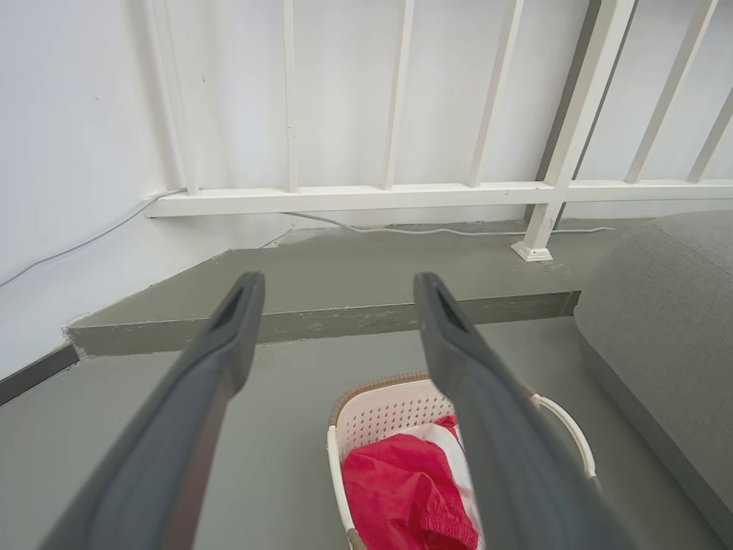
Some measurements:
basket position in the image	column 388, row 409
